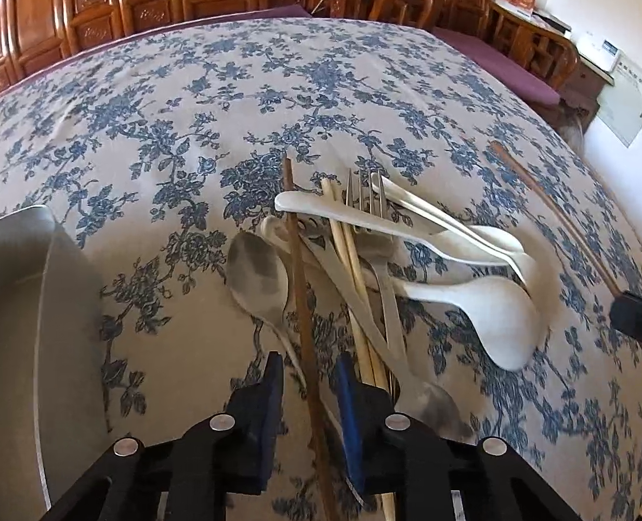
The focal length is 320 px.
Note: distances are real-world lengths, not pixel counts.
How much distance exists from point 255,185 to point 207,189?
0.032m

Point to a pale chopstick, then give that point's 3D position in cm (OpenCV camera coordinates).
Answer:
(353,272), at (1.7, 0.6, 16.6)

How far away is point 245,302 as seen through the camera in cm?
15.5

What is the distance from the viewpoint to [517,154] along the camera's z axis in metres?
0.277

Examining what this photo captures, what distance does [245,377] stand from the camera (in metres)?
0.134

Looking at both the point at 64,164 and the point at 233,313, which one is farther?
the point at 64,164

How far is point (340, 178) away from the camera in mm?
212

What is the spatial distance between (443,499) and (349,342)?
0.336 ft

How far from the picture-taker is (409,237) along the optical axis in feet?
0.602

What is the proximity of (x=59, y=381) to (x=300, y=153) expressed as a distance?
0.204m

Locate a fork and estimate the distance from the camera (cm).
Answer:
[377,248], 18.1 cm

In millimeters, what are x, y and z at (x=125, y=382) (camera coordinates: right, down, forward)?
(-94, 57, 124)

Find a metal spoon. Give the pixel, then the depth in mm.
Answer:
[258, 277], 163 mm

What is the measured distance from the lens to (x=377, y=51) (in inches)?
15.13

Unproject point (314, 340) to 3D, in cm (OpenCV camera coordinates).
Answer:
(-0.3, 3.8, 14.8)

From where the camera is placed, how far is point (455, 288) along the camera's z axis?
15.6 centimetres

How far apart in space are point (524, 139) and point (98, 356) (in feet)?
1.430

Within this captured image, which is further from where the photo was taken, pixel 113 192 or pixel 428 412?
pixel 113 192

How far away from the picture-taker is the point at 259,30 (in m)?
0.402

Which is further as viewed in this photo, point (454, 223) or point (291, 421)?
point (454, 223)

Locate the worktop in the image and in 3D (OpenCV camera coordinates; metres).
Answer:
(186,101), at (-0.126, -0.155, 0.260)
